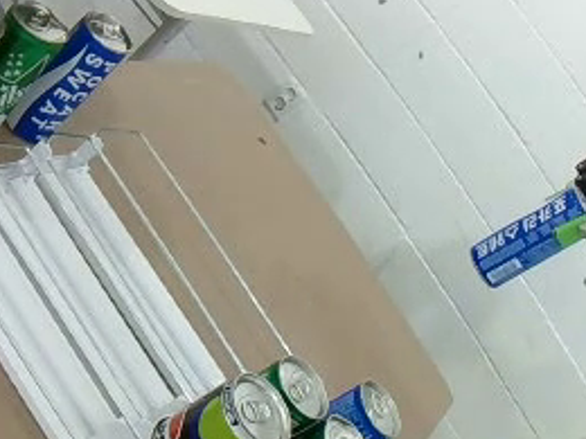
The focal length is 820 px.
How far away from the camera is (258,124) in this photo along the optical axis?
114.5 centimetres

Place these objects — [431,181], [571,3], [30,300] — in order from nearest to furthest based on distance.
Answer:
[30,300]
[571,3]
[431,181]

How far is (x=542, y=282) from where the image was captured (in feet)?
6.591

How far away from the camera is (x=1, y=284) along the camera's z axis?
0.586 metres

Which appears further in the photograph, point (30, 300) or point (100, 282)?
point (100, 282)

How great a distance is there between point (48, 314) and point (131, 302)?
95 mm

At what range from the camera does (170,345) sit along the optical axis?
2.284 ft

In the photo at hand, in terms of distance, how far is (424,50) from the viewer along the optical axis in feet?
6.859

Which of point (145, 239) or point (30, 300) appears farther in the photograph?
point (145, 239)

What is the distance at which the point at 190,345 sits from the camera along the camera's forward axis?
2.354 ft

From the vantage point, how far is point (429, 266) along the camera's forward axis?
7.031 ft

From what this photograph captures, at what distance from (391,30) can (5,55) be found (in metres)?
1.644

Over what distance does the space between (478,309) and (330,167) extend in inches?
21.74

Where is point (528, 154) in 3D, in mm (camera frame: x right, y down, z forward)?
(590, -175, 2004)

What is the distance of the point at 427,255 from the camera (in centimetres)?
213.9

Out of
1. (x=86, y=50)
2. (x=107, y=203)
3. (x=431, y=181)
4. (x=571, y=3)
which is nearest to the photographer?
(x=86, y=50)

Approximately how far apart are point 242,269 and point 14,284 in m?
0.326

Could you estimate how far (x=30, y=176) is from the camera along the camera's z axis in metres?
0.686

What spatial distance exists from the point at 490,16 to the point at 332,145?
55.1 centimetres

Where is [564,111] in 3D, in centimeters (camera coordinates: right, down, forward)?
(67.4, -28.3, 196.3)

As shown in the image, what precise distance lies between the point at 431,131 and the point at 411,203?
198mm

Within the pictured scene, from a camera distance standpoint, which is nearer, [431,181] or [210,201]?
[210,201]

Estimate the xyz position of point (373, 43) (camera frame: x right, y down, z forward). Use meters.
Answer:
(0.215, -0.470, 2.147)
